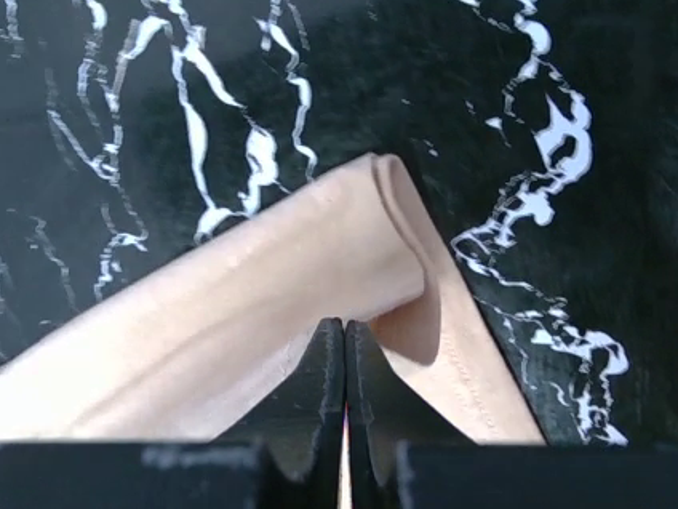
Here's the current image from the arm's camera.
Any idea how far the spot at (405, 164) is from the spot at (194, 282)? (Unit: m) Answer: Looks like 0.092 m.
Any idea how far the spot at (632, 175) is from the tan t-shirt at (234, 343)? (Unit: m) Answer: Looks like 0.152 m.
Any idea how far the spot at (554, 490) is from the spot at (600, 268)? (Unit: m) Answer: Looks like 0.184 m.
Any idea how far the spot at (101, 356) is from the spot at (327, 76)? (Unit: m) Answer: Looks like 0.147 m.
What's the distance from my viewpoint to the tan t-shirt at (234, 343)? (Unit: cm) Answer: That's 24.1 cm.
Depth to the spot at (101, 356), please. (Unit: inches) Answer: The camera is 10.3 in from the spot at (101, 356).
